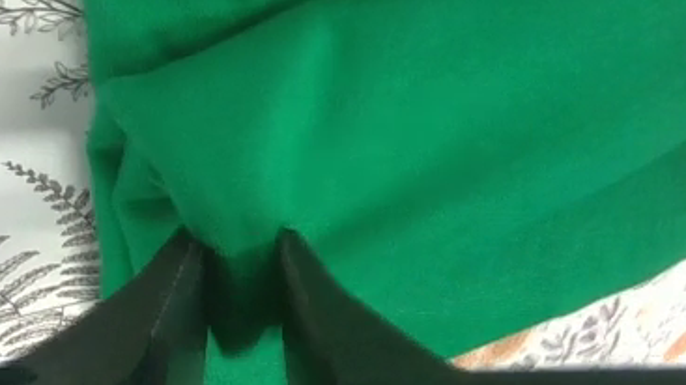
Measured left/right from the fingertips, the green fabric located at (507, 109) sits 59 millimetres right.
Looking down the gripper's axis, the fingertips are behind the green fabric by 28 millimetres.
